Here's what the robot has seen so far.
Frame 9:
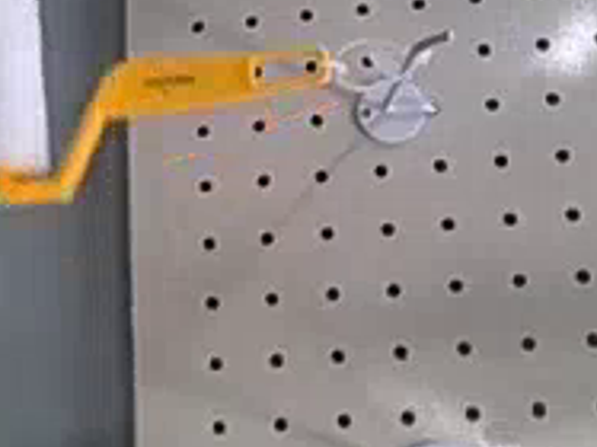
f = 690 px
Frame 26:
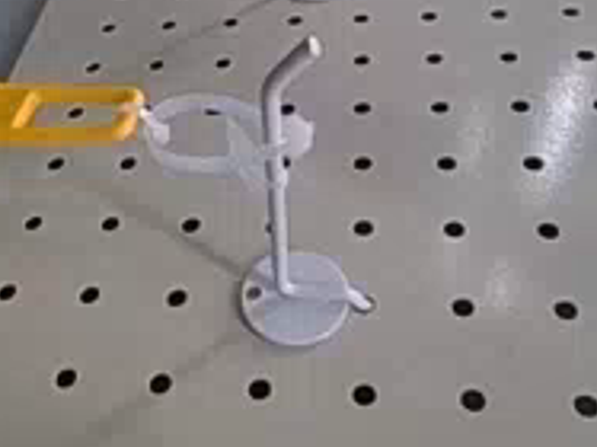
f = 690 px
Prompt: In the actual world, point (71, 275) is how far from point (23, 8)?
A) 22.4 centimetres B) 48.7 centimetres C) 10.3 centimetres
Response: A

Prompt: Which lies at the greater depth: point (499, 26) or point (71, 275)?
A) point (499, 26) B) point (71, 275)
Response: A

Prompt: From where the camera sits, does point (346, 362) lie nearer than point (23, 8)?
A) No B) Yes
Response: B

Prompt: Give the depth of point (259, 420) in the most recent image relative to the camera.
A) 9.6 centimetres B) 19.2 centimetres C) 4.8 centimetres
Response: B

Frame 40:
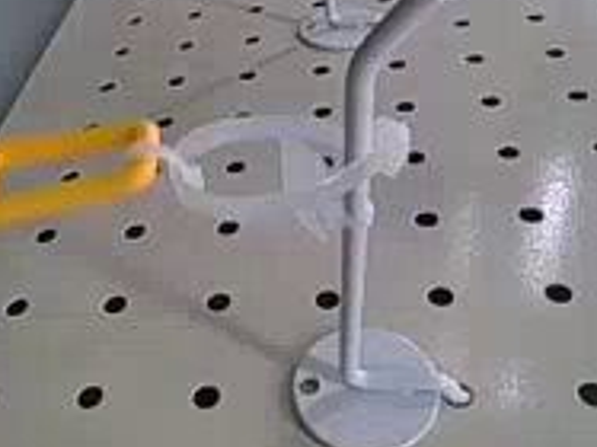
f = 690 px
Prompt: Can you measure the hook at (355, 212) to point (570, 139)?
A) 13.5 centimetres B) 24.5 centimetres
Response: A

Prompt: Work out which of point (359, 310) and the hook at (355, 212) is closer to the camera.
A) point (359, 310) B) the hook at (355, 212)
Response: B

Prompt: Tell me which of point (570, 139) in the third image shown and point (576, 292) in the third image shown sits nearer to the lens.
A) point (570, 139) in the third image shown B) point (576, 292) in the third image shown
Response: B

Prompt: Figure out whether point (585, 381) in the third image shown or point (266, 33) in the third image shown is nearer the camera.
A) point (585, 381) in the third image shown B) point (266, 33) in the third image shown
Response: A

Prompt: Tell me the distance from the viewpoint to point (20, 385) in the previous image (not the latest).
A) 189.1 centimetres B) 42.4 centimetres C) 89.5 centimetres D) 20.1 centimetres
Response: D

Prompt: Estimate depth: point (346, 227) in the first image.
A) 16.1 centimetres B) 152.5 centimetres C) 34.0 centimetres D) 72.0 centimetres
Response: C

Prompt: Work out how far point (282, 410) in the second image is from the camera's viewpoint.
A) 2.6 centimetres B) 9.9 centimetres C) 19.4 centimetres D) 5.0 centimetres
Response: C

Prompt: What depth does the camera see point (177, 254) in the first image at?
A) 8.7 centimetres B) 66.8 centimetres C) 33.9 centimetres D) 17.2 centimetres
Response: C

